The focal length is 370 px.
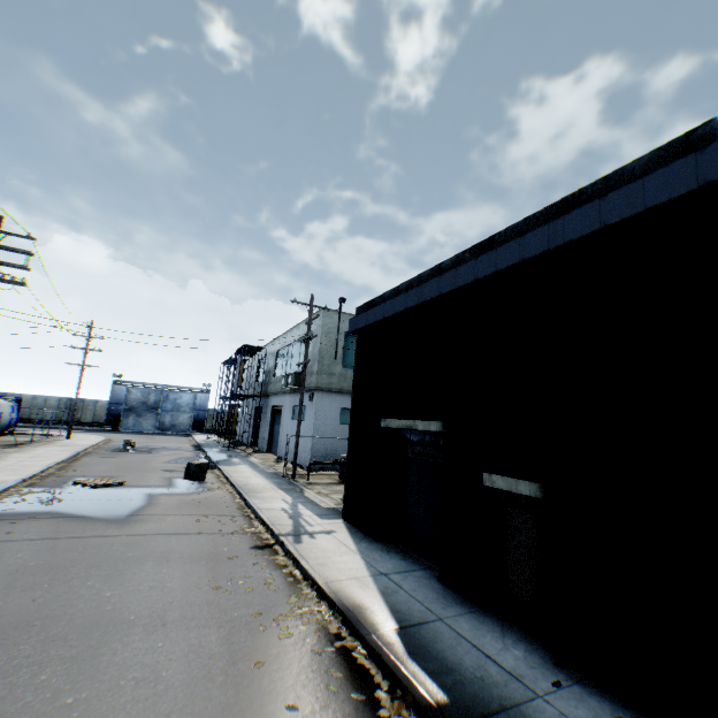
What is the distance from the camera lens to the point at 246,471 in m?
20.4

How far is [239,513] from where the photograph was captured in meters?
12.4

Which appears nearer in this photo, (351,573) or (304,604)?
(304,604)

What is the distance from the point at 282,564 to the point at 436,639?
413cm

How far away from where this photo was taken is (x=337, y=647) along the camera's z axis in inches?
218

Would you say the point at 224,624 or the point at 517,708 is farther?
the point at 224,624

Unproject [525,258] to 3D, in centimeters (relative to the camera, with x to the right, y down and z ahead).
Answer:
(233, -141, 516)

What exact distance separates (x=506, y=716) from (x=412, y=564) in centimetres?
443

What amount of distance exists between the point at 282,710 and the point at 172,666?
1.67 meters

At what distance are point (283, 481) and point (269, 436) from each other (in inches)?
546

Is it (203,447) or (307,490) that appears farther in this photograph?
(203,447)

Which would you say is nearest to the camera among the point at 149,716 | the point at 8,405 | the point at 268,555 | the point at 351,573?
the point at 149,716

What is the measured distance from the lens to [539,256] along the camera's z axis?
5.00m

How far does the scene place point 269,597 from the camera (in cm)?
688

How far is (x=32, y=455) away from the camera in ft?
66.6

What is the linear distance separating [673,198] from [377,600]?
7.24 metres

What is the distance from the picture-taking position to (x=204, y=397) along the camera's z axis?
5147cm

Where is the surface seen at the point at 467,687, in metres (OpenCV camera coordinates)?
(1.35, 4.07, 4.59)

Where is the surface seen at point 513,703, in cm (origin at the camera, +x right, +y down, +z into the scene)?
(183, 408, 438)

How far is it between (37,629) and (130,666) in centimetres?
184

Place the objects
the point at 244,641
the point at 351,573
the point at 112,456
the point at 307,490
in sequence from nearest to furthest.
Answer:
the point at 244,641 → the point at 351,573 → the point at 307,490 → the point at 112,456

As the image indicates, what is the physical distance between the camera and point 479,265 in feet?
19.6

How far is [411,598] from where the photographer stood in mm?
6821
